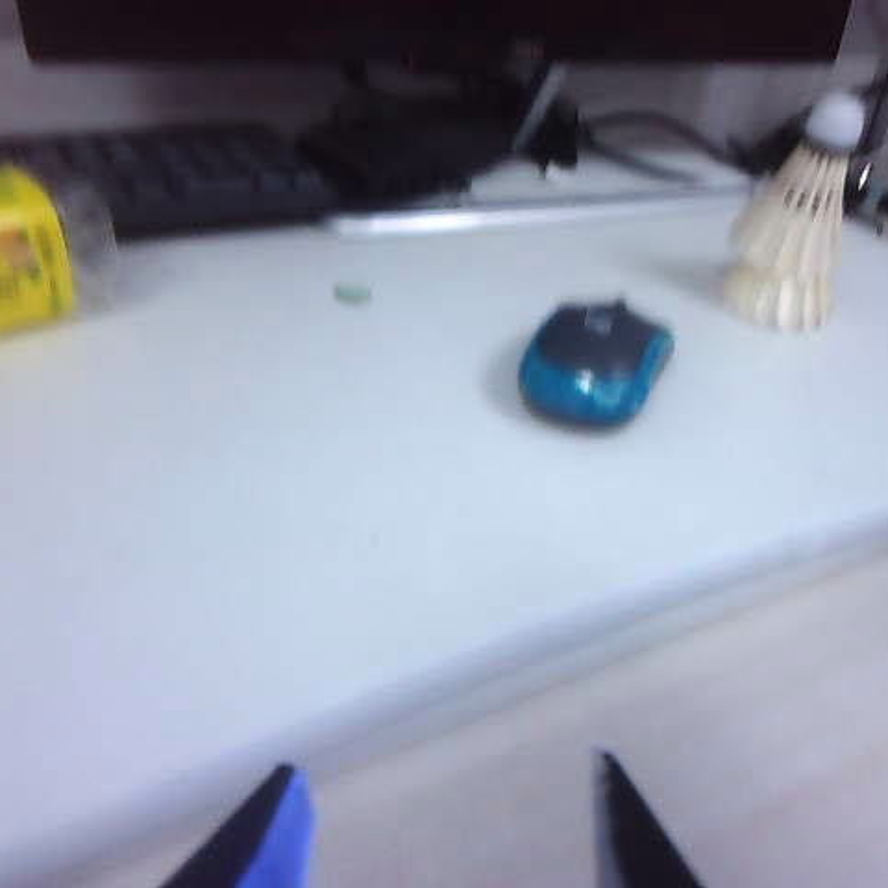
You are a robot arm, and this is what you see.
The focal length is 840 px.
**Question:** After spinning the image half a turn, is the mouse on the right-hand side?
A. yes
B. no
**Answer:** B

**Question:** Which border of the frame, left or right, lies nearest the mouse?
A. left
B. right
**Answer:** B

